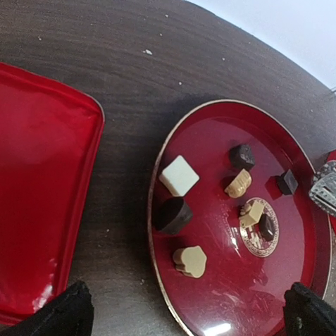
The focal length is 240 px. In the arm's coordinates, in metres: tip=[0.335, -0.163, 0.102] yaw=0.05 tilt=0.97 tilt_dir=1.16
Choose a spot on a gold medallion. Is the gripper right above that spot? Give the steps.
Gold medallion: pixel (259, 227)
Going straight down, the gripper lands at: (123, 285)
Gap right in the image ≈ 0.152 m
Gap up in the image ≈ 0.062 m
Image right, in the arm's axes = (cos(yaw), sin(yaw)) = (cos(0.05), sin(0.05)) = (0.999, 0.050)
Image up, in the arm's axes = (-sin(yaw), cos(yaw)) = (-0.050, 0.999)
Move = gap right * image right + gap up * image up = 0.152 * (0.999, 0.050) + 0.062 * (-0.050, 0.999) = (0.149, 0.070) m
Target = tip + move = (0.335, -0.163) + (0.149, 0.070) = (0.484, -0.093) m
Distance to move = sqrt(0.149^2 + 0.070^2) = 0.165 m
Lined up (within 0.02 m)? 0.165 >= 0.02, so no
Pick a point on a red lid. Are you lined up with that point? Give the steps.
Red lid: pixel (19, 198)
Going straight down, the gripper lands at: (123, 285)
Gap right in the image ≈ -0.086 m
Gap up in the image ≈ 0.052 m
Image right, in the arm's axes = (cos(yaw), sin(yaw)) = (cos(0.05), sin(0.05)) = (0.999, 0.050)
Image up, in the arm's axes = (-sin(yaw), cos(yaw)) = (-0.050, 0.999)
Move = gap right * image right + gap up * image up = -0.086 * (0.999, 0.050) + 0.052 * (-0.050, 0.999) = (-0.089, 0.048) m
Target = tip + move = (0.335, -0.163) + (-0.089, 0.048) = (0.246, -0.115) m
Distance to move = sqrt((-0.089)^2 + 0.048^2) = 0.101 m
Lined up (within 0.02 m)? 0.101 >= 0.02, so no
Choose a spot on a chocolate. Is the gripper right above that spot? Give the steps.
Chocolate: pixel (179, 175)
Going straight down, the gripper lands at: (123, 285)
Gap right in the image ≈ 0.035 m
Gap up in the image ≈ 0.092 m
Image right, in the arm's axes = (cos(yaw), sin(yaw)) = (cos(0.05), sin(0.05)) = (0.999, 0.050)
Image up, in the arm's axes = (-sin(yaw), cos(yaw)) = (-0.050, 0.999)
Move = gap right * image right + gap up * image up = 0.035 * (0.999, 0.050) + 0.092 * (-0.050, 0.999) = (0.030, 0.094) m
Target = tip + move = (0.335, -0.163) + (0.030, 0.094) = (0.365, -0.069) m
Distance to move = sqrt(0.030^2 + 0.094^2) = 0.099 m
Lined up (within 0.02 m)? 0.099 >= 0.02, so no
